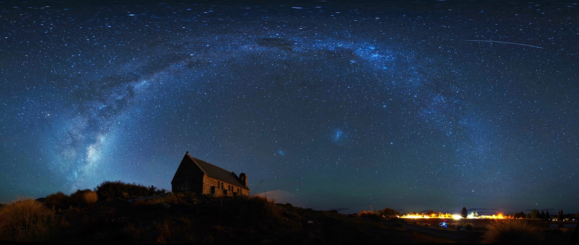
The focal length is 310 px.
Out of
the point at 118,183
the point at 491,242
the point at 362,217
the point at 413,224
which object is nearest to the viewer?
the point at 491,242

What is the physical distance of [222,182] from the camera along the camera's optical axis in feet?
143

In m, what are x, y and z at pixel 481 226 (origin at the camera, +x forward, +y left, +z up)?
(21.94, -13.74, -7.49)

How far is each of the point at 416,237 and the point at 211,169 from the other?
36401mm

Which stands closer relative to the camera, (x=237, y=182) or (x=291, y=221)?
(x=291, y=221)

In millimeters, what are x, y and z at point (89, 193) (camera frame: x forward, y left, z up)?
(24719, 16190, -5787)

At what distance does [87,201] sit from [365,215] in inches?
1078

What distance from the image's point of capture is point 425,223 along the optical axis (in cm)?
2973

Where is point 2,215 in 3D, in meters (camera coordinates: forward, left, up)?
(14.06, 13.19, -4.28)

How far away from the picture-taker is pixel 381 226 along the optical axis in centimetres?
1545

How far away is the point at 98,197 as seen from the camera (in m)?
28.8

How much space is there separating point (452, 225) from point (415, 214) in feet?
87.2

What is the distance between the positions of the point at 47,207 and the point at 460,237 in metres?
28.8

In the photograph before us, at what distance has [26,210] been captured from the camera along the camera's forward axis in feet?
50.7

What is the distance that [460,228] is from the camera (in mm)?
20922

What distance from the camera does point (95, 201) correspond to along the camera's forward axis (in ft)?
78.2

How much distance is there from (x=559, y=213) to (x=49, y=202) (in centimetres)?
5013

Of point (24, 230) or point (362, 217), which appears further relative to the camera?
point (362, 217)

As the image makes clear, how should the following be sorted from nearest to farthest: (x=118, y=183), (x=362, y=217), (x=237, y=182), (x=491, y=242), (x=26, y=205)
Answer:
(x=491, y=242) < (x=26, y=205) < (x=362, y=217) < (x=118, y=183) < (x=237, y=182)

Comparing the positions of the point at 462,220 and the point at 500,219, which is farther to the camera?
the point at 462,220

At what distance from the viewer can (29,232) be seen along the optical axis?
12703 mm

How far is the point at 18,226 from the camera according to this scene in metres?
13.7

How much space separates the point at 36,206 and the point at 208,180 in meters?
23.0
